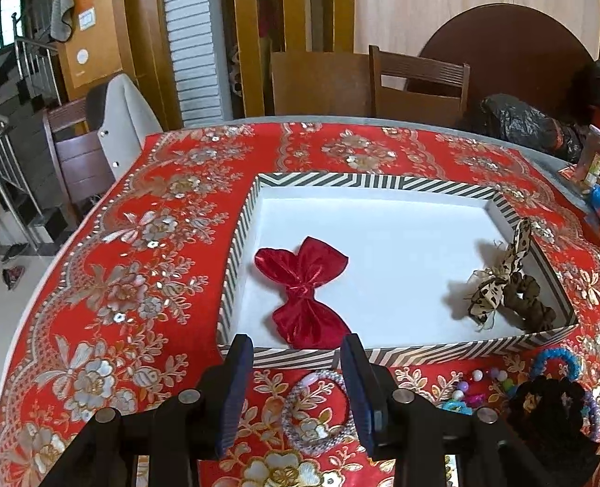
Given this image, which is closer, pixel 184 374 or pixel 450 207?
pixel 184 374

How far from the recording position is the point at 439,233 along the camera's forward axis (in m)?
0.311

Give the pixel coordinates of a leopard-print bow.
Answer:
(502, 271)

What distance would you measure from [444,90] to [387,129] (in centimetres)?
63.1

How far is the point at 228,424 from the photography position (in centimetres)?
7.2

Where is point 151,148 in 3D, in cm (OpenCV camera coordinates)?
(-31.7, -21.0, 53.9)

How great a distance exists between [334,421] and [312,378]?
0.119 feet

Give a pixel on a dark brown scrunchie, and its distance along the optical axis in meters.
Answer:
(529,302), 0.206 meters

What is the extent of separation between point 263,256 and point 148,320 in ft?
0.411

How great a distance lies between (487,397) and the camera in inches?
6.70

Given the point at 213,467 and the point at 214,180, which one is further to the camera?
the point at 214,180

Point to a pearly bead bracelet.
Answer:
(316, 411)

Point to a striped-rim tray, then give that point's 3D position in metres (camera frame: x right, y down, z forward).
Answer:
(372, 182), at (0.090, -0.076, 0.342)

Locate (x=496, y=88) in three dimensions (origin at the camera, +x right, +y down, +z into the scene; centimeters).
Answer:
(79.4, -65.7, 84.4)

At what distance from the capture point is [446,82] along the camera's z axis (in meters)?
0.829

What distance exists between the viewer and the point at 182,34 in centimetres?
82.4

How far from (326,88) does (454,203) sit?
0.777 metres

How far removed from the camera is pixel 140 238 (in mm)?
321

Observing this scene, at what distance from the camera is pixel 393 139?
1.718 feet

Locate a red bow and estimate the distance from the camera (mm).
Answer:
(305, 290), 229 mm

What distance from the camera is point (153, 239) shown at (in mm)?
318
